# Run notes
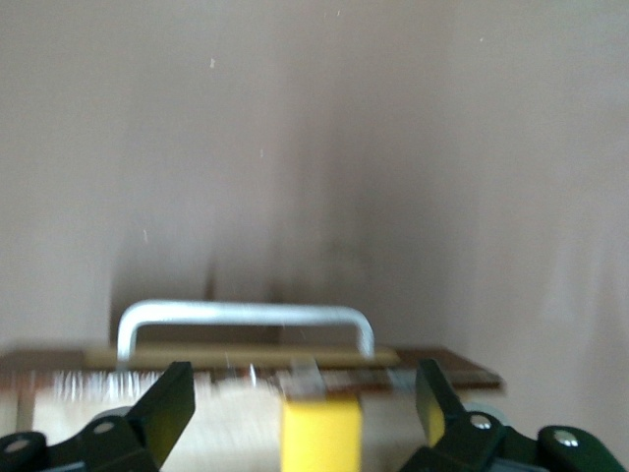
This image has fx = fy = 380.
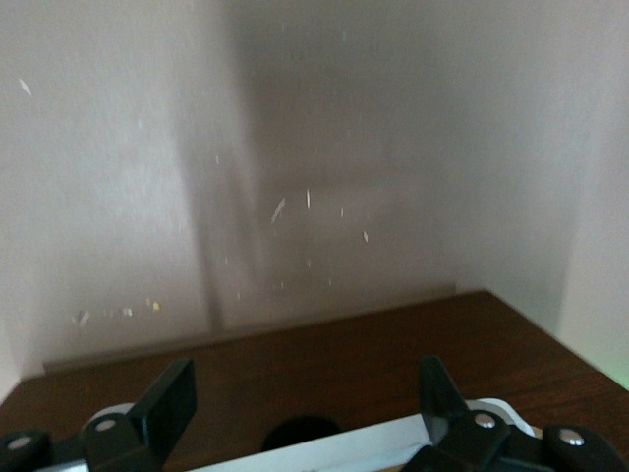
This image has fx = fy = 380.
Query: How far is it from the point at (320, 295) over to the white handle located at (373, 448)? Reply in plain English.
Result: From the point at (320, 295) to the white handle located at (373, 448) it is 135 mm.
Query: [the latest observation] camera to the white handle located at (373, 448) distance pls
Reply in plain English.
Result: The white handle located at (373, 448) sits 154 mm from the camera.
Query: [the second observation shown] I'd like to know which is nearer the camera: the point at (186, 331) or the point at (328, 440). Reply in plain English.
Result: Measured from the camera, the closer of the point at (186, 331) and the point at (328, 440) is the point at (328, 440).
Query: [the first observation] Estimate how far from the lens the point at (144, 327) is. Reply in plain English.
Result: The distance from the camera to the point at (144, 327) comes out to 384 mm.
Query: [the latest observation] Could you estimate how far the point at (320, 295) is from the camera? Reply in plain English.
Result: Along the camera's viewing axis, the point at (320, 295) is 280 mm out.
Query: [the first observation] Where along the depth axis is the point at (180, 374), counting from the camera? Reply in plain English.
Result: In camera coordinates, the point at (180, 374) has a depth of 140 mm.
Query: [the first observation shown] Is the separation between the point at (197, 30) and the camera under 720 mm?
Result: yes
